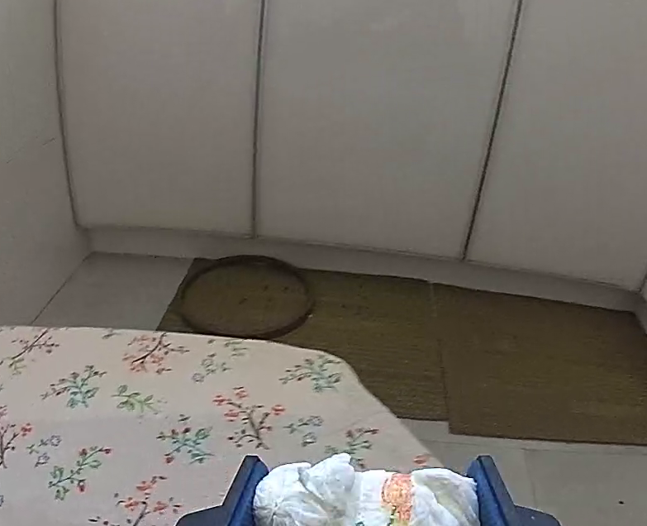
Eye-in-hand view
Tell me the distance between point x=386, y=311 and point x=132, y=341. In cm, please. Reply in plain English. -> 59.0 cm or so.
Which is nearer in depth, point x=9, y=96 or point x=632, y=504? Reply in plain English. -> Point x=632, y=504 is nearer.
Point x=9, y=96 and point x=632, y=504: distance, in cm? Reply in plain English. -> The distance is about 117.0 cm.
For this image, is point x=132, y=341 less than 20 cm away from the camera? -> No
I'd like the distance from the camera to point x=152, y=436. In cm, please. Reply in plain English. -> Point x=152, y=436 sits about 33.8 cm away.
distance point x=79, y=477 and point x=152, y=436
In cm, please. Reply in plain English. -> 6.3 cm or so.
